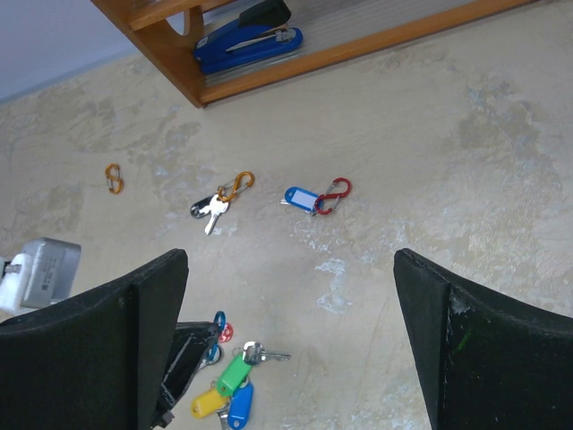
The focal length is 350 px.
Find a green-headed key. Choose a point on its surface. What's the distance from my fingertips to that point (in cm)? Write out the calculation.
Where the fingertips would meet: at (289, 257), depth ≈ 15.0 cm
Green-headed key: at (237, 371), depth ≈ 38.0 cm
Ahead = object depth - fingertip depth = 38.0 - 15.0 = 23.0 cm
Right of the fingertips ≈ -5.8 cm
Down from the fingertips ≈ 14.9 cm
Total distance = sqrt(ahead^2 + right^2 + down^2) = sqrt(23.0^2 + (-5.8)^2 + 14.9^2) = 28.0 cm
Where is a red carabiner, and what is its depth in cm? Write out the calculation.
Pixel: (327, 196)
Edges: (317, 212), (348, 180)
Size in pixels = sqrt((348 - 317)^2 + (212 - 180)^2) = 45 px
Actual size ≈ 5.3 cm
Depth = focal length * actual size / size in pixels = 350 * 5.3 / 45 = 41.2 cm
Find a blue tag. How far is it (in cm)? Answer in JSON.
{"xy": [299, 197], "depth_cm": 41.9}
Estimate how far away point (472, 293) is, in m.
0.094
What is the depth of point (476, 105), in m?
0.391
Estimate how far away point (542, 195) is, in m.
0.346
